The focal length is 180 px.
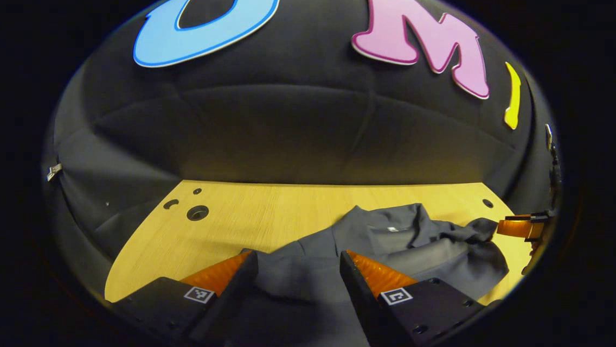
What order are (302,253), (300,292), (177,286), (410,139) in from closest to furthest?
(177,286)
(300,292)
(302,253)
(410,139)

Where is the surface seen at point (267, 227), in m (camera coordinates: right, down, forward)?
(-0.074, 0.113, 0.301)

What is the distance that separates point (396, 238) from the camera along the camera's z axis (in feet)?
0.89

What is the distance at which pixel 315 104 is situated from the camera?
0.26m

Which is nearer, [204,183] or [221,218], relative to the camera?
[221,218]

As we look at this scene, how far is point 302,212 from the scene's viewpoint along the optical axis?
1.116 feet

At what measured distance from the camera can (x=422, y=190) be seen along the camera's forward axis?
1.312 ft

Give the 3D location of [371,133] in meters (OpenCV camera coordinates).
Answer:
(0.120, -0.086, 0.305)

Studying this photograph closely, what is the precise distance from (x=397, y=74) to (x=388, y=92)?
42 millimetres

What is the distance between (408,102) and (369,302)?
32.3 centimetres

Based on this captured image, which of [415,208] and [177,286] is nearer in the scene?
[177,286]

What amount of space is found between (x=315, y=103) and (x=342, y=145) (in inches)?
4.35

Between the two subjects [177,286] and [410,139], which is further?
[410,139]

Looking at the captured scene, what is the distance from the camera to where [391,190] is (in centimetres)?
40.4

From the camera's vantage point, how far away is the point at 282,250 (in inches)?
9.74

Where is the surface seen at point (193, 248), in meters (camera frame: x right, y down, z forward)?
(-0.203, 0.151, 0.232)

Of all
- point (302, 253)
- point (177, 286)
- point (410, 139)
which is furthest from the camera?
point (410, 139)

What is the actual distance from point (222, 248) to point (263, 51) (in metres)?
0.36

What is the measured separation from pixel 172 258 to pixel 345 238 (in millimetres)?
314

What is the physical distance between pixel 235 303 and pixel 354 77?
0.32 metres

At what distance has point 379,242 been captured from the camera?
0.864ft

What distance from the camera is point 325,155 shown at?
350 millimetres

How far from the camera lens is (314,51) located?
194 millimetres
